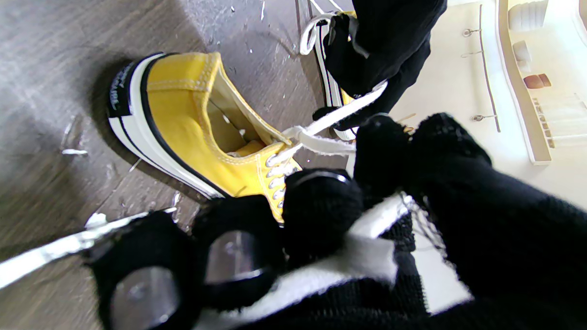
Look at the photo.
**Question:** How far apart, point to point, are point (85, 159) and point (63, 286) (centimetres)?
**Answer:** 6.2 cm

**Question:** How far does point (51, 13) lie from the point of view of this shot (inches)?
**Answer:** 4.7 in

